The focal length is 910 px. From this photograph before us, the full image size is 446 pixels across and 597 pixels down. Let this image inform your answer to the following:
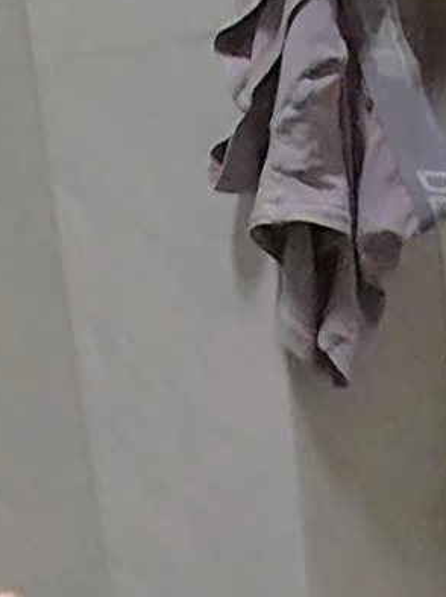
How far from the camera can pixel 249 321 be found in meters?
0.613

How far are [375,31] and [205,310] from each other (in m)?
0.233

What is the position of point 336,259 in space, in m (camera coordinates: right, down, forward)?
(0.068, -0.023, 0.542)

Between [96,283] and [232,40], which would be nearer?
[232,40]

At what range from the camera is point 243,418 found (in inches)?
25.26

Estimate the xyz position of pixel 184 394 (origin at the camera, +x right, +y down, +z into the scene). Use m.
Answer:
(-0.028, 0.069, 0.682)

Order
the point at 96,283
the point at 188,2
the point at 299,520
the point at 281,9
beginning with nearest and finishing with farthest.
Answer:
the point at 281,9
the point at 188,2
the point at 299,520
the point at 96,283

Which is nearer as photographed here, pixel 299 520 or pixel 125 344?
pixel 299 520

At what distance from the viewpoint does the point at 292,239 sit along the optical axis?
53.6 cm

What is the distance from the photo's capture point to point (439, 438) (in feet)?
2.522

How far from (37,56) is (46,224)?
127mm

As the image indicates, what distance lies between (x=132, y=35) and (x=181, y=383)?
0.253m

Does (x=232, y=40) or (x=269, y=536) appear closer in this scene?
(x=232, y=40)

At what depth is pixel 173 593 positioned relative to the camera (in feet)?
2.376

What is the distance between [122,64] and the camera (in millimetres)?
627

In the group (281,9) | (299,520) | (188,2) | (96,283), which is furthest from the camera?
(96,283)

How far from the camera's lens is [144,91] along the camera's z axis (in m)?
0.619

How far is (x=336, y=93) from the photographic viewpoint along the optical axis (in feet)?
1.629

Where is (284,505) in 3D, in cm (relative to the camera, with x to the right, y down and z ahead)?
(4.3, 14.0, 64.0)

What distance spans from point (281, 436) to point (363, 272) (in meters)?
0.133

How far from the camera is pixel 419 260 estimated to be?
0.743m

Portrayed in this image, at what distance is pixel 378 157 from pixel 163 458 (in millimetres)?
307

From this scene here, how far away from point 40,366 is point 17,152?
0.554 ft
